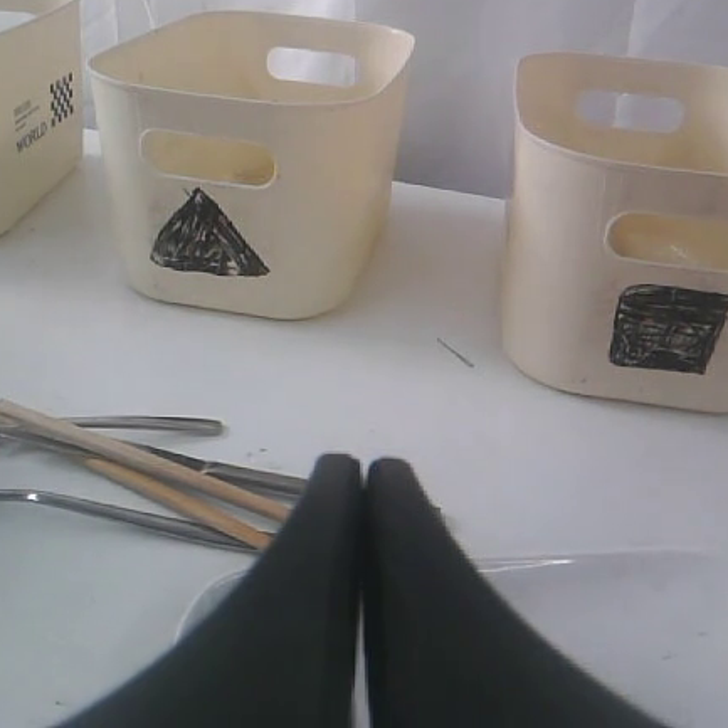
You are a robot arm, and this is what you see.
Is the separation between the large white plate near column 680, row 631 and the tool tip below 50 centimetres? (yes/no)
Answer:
yes
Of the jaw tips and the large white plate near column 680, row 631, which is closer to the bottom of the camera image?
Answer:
the large white plate near column 680, row 631
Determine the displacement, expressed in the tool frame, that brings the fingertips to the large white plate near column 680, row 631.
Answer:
right: 12.8 centimetres / down: 17.0 centimetres / forward: 16.0 centimetres
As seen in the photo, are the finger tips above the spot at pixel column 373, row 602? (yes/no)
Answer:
yes
